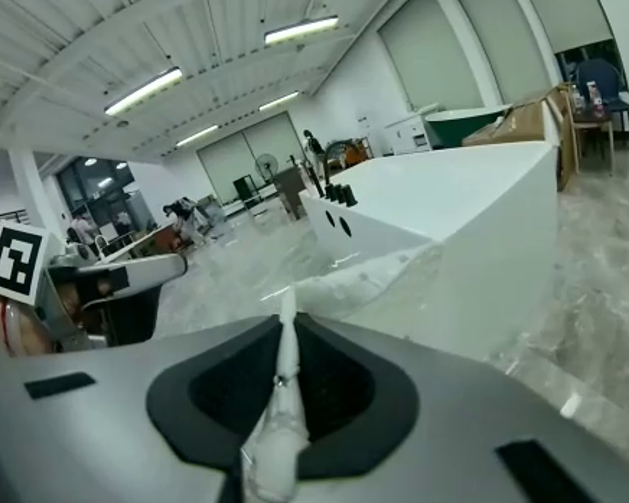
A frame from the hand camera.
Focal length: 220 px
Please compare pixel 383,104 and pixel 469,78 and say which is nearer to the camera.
pixel 469,78
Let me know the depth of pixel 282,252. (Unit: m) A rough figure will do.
2.4
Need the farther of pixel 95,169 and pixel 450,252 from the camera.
pixel 95,169
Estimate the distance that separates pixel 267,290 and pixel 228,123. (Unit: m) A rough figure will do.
4.9
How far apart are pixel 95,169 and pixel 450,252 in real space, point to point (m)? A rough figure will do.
7.1
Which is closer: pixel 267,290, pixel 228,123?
pixel 267,290
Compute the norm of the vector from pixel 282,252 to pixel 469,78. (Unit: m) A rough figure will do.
3.6
